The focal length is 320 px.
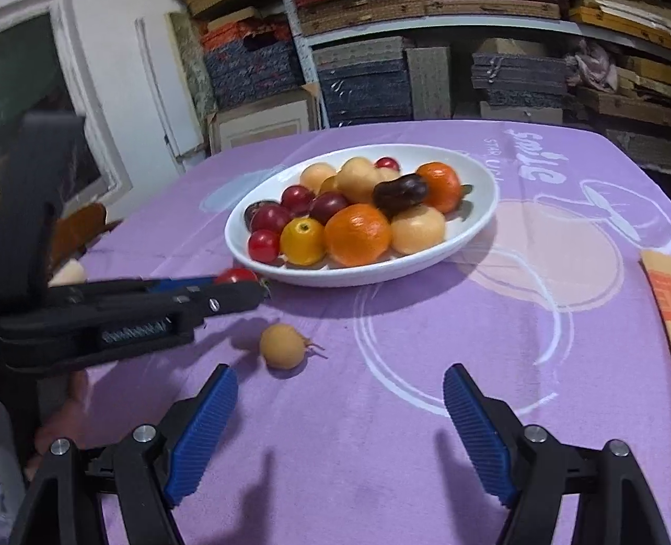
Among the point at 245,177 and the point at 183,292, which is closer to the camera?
the point at 183,292

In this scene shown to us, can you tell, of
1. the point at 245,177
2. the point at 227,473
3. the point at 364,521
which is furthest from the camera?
the point at 245,177

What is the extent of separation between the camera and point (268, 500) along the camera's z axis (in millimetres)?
128

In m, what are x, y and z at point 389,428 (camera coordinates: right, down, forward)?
(0.028, 0.080, 0.149)

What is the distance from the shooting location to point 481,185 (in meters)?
0.27

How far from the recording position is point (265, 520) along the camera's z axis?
0.391 ft

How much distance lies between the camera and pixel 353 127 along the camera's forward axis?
669 mm

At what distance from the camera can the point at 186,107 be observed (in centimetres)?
140.0

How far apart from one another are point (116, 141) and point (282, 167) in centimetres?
116.7

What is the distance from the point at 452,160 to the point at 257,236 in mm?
223

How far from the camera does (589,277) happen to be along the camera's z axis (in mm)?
189

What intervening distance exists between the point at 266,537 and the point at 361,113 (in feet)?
4.83

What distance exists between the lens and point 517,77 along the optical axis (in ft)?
3.05

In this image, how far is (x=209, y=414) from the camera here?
0.09m

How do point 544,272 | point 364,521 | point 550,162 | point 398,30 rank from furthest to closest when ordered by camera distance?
point 398,30, point 550,162, point 544,272, point 364,521

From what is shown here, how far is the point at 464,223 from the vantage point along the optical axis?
255 millimetres

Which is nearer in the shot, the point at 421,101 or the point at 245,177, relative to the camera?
the point at 245,177

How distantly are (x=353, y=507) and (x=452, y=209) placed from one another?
0.24 m

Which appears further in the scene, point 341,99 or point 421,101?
point 341,99

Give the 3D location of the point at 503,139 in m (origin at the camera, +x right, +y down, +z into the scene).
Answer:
(0.281, -0.228, 0.454)

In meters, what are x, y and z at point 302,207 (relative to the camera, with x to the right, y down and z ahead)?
(-0.034, -0.067, 0.325)

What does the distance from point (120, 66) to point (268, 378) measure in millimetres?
1639

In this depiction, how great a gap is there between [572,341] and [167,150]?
5.599ft
